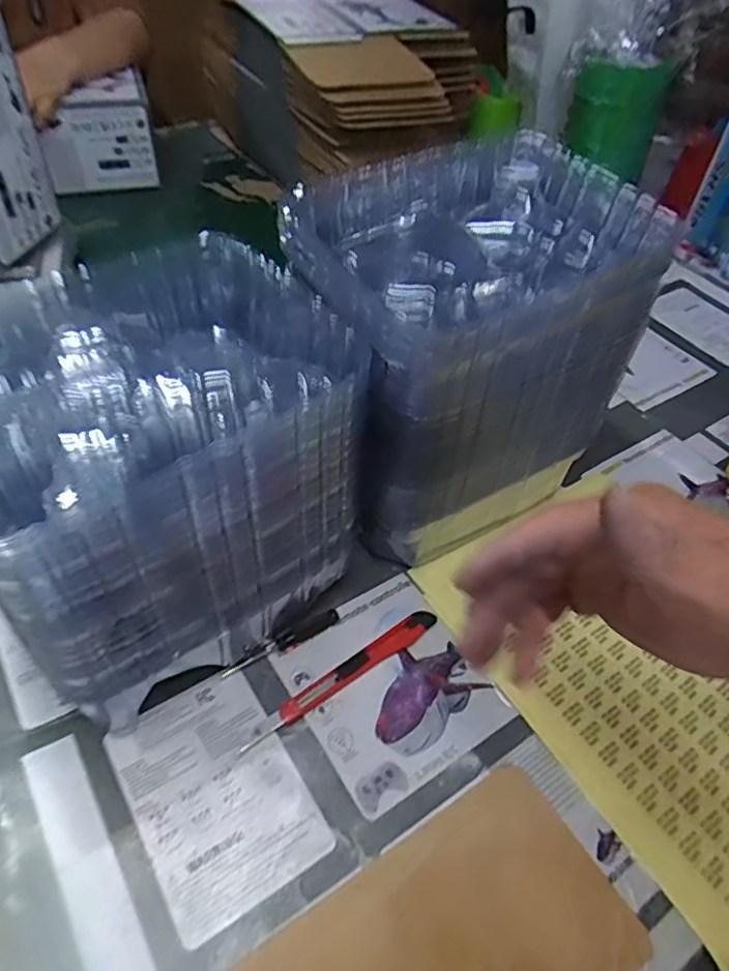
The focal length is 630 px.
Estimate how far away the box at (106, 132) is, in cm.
86.1
